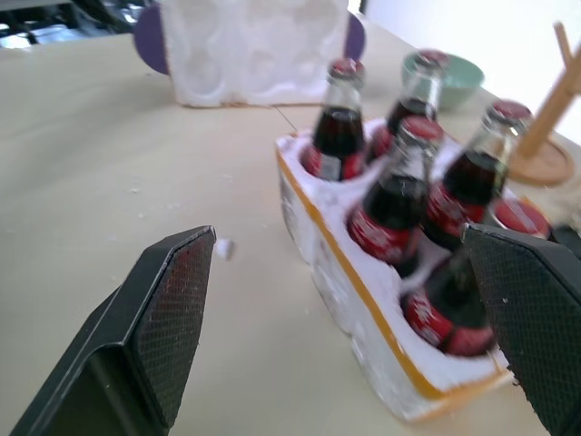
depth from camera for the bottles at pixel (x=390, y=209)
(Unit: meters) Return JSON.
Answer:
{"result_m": 0.241}
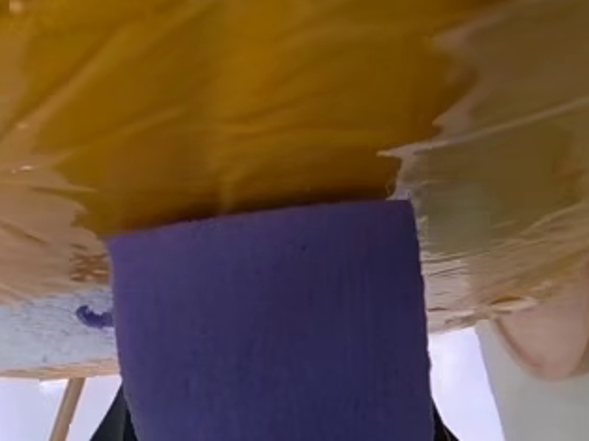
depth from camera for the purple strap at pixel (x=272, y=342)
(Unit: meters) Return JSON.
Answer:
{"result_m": 0.057}
